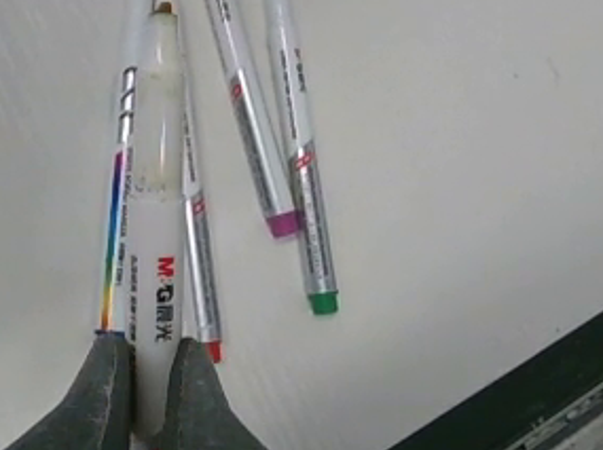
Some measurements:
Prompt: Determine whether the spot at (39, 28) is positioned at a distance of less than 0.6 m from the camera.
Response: Yes.

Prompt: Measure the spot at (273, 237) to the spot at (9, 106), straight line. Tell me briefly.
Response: roughly 0.097 m

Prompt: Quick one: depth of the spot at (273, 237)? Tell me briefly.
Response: 0.285 m from the camera.

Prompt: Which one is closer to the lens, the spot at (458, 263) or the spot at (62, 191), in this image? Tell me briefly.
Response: It's the spot at (62, 191).

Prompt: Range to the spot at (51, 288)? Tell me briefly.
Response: Roughly 0.251 m.

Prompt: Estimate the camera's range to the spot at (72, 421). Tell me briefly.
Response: Approximately 0.098 m.

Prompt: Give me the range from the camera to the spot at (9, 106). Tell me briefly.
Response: That's 0.249 m.

